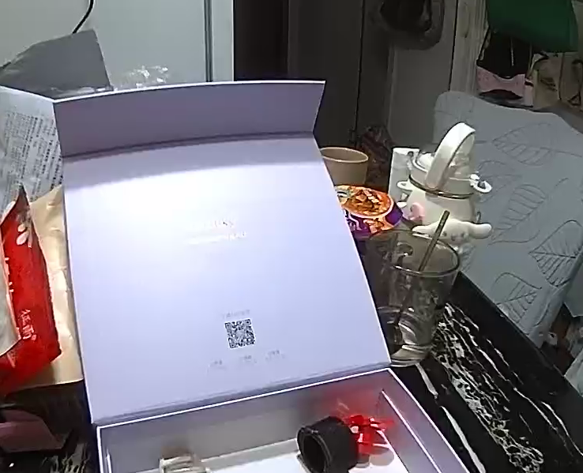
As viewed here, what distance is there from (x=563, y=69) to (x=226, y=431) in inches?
91.32

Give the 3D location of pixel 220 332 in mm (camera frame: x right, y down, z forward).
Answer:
(-49, 66, 330)

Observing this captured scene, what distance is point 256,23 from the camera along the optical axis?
3532 mm

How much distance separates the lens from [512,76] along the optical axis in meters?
1.73

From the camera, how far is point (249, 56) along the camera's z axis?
3645 millimetres

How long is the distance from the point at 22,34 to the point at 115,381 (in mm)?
757

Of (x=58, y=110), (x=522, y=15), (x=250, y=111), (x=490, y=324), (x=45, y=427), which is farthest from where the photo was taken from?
(x=522, y=15)

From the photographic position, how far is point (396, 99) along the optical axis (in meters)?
2.43

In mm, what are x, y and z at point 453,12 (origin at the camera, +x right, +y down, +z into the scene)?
(681, -963, 1798)

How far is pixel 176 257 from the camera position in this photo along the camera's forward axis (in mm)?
348

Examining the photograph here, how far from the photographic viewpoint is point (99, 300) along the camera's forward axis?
318 millimetres

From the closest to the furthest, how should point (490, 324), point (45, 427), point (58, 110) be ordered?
point (45, 427) < point (58, 110) < point (490, 324)

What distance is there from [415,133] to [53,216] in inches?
84.52

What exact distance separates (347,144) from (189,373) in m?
3.13

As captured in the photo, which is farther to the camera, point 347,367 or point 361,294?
point 361,294

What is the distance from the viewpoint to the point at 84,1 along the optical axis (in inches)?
29.99

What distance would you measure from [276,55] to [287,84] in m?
3.55

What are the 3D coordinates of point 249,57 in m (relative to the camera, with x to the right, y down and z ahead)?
(-0.292, -1.429, 3.643)

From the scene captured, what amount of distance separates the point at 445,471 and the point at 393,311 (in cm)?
16.6

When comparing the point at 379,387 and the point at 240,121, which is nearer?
the point at 379,387

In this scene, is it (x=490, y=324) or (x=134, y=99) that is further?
(x=490, y=324)

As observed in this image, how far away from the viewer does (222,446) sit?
1.062ft

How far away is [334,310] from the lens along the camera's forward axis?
0.36 meters
